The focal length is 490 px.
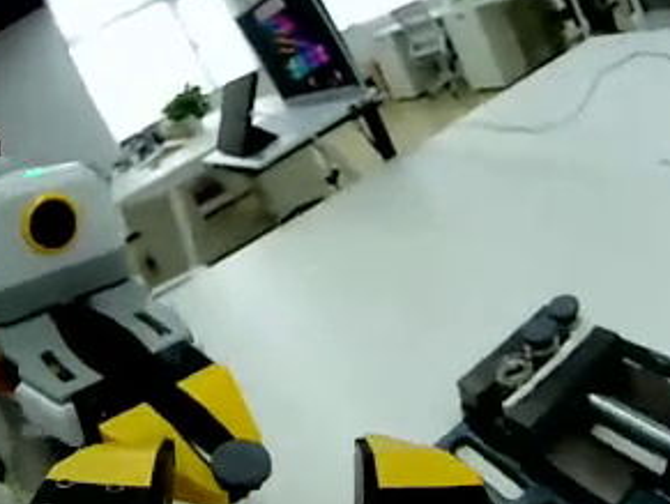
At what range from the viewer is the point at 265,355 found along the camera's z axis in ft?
1.48

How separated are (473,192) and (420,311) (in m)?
0.22

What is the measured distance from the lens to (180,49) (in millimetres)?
4019

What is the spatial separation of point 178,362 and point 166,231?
110.23 inches

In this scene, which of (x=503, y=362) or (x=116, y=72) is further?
(x=116, y=72)

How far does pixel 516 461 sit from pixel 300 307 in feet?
1.01

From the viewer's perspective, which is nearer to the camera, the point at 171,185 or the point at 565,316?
the point at 565,316

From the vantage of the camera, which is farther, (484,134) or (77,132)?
(77,132)

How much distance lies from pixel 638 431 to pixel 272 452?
24.3 centimetres

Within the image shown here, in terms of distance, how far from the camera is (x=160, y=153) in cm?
281.2

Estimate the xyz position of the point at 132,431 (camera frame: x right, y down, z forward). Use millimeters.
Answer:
(-65, 61, 145)

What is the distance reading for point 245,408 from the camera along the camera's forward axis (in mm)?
164

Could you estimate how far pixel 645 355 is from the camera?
0.26m

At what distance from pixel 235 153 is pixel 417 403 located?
63.6 cm

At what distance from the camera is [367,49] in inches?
180.49

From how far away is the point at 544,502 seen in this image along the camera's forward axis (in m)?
0.21

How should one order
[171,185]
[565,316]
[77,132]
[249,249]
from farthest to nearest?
1. [77,132]
2. [171,185]
3. [249,249]
4. [565,316]

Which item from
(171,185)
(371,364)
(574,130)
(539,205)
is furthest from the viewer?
(171,185)

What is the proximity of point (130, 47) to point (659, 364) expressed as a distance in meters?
4.53

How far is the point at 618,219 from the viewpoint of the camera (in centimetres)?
40.0

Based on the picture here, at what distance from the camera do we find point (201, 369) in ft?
0.59

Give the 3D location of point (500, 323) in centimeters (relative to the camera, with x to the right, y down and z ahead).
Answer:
(12.9, 5.6, 36.1)

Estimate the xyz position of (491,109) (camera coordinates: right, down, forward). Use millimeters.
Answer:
(291, -250, 833)
